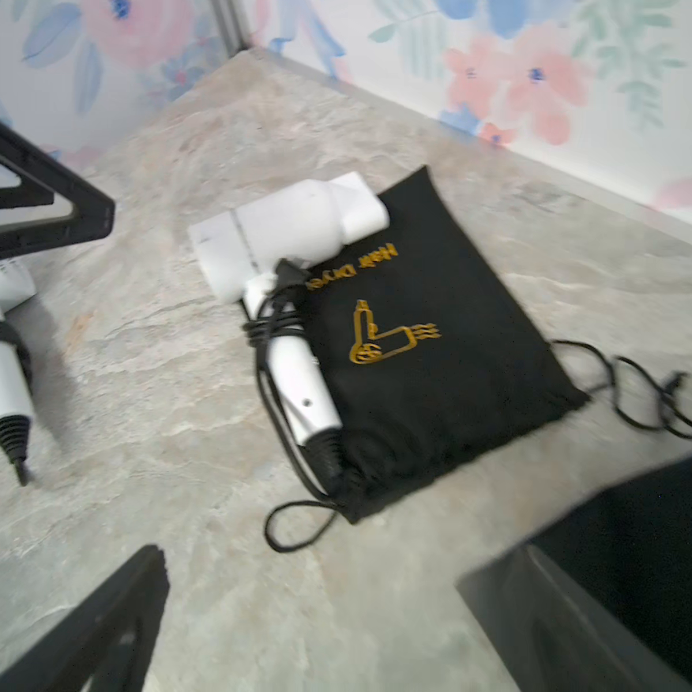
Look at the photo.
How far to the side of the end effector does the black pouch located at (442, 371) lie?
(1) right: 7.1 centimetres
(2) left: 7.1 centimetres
1
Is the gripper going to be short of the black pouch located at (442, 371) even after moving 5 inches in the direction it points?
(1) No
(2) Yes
2
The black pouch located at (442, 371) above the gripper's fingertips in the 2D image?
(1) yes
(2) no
1
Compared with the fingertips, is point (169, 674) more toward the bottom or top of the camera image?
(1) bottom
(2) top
1
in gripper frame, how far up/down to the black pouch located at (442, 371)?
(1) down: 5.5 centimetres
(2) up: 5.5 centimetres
1
